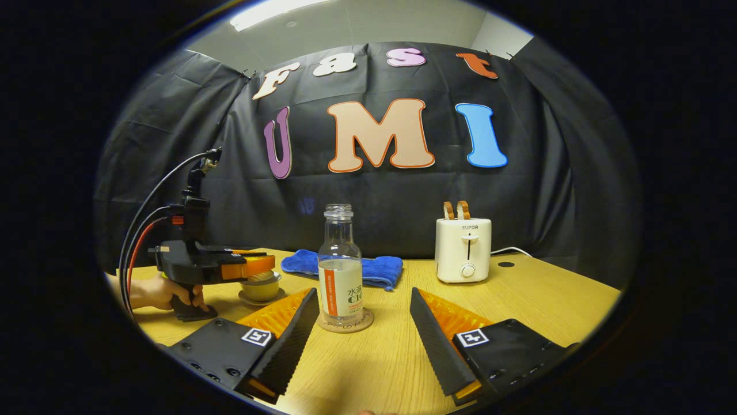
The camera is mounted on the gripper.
Q: Any idea how far the white toaster at pixel <463, 247> is from the bottle at pixel <340, 268> (centimetres)? Reply in plain English.
A: From the white toaster at pixel <463, 247> to the bottle at pixel <340, 268> it is 28.1 centimetres.
Q: how far is it the coaster at pixel <352, 327> to the folded blue towel at pixel <368, 268>
Give it in centimetres. Reply in plain English.
A: The coaster at pixel <352, 327> and the folded blue towel at pixel <368, 268> sit about 23.2 centimetres from each other.
Q: Does the point at <299, 91> appear closer to the camera than the teacup at pixel <261, 287> in this picture?
A: no
Q: How far away does the folded blue towel at pixel <368, 268> sit from the point where this was shot (centimetres)? Reply in plain English.
A: From where the picture was taken, the folded blue towel at pixel <368, 268> is about 46.1 centimetres away.
Q: When you look at this photo, can you tell me which of the two, the point at <507, 138> or the bottle at pixel <340, 268>, is positioned farther away from the camera that took it? Reply in plain English.
A: Of the two, the point at <507, 138> and the bottle at pixel <340, 268>, the farther is the point at <507, 138>.
Q: The point at <216, 197> from the teacup at pixel <261, 287>, distance (centimetres)? Reply in plain English.
A: The teacup at pixel <261, 287> lies at a distance from the point at <216, 197> of about 91.6 centimetres.
Q: The coaster at pixel <352, 327> is how far from the camera (centimetres)? Reply in plain English.
A: The distance from the camera to the coaster at pixel <352, 327> is 23.4 centimetres.
